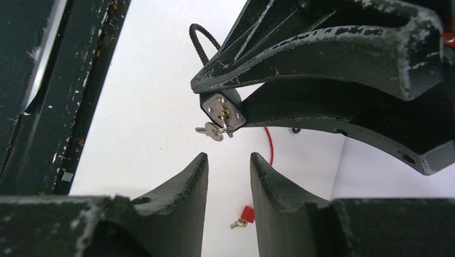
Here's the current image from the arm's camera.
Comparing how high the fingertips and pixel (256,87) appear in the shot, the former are lower.
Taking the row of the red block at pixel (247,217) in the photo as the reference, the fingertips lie above it.
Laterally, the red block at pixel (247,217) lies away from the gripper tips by 4 cm right.
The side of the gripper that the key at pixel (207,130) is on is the left.
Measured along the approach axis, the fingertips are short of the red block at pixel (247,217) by 10 cm.
